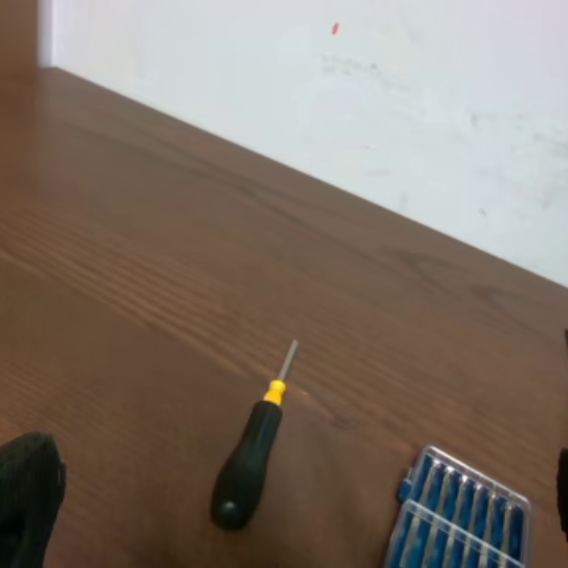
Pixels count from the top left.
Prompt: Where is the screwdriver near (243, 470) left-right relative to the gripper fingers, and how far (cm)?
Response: 3.5 centimetres left

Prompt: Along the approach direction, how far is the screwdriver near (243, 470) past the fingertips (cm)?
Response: 12.0 centimetres

